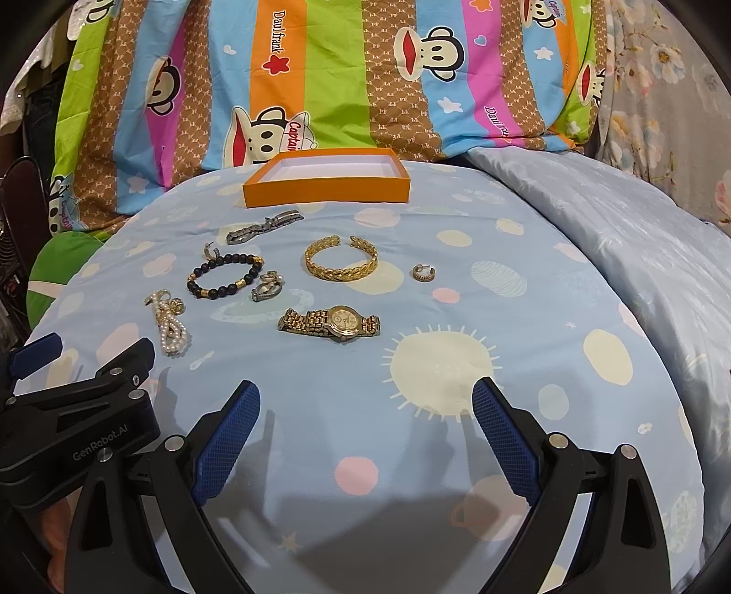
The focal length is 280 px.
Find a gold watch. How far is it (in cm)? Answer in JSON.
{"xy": [330, 323], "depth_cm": 16.7}
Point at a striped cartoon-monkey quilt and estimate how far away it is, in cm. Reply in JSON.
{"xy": [366, 69], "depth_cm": 49.8}
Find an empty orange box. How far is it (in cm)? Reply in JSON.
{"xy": [327, 178], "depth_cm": 30.5}
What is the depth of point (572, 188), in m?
0.360
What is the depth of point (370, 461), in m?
0.116
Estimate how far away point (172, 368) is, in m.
0.148
